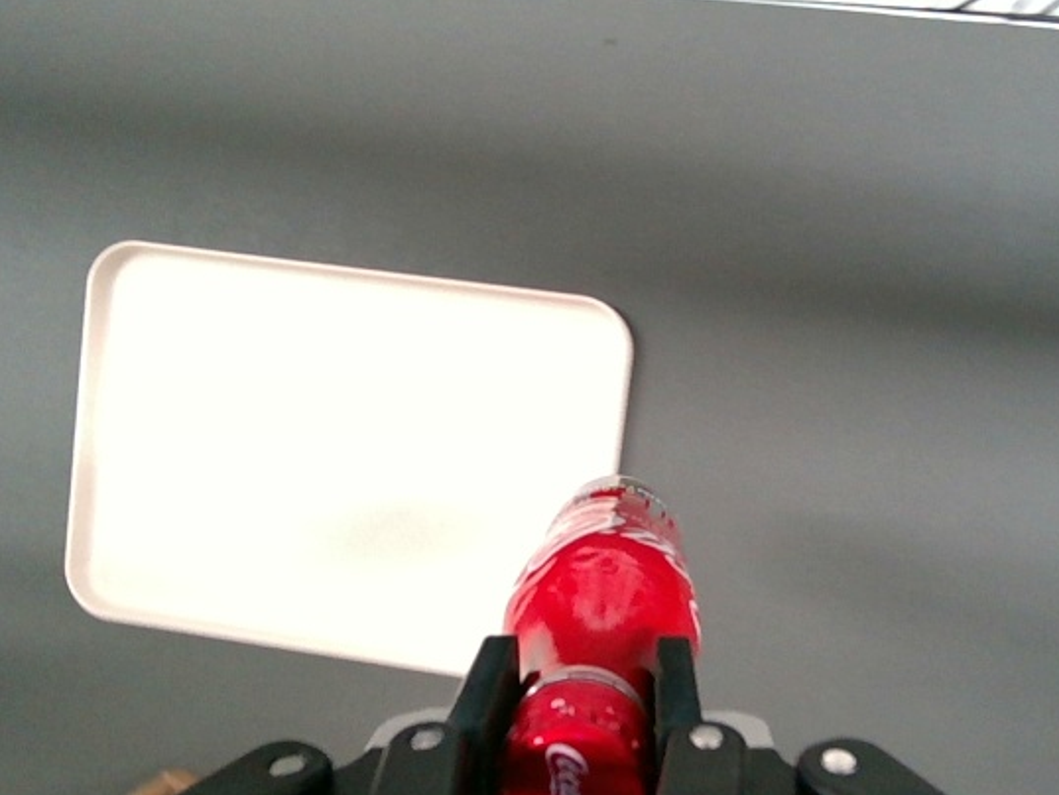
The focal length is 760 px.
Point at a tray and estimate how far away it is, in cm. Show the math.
Pixel: (221, 339)
Edges: (318, 653), (366, 270)
Apparent size = √((366 − 318)² + (653 − 270)²) = 386 px
Actual size ≈ 26.9 cm
Distance = focal length × actual size ÷ apparent size = 760 × 26.9 ÷ 386 = 53.0 cm
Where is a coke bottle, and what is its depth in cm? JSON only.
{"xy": [595, 626], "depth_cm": 15.0}
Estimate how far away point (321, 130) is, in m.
0.515
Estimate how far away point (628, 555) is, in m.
0.169
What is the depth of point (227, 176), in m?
0.519
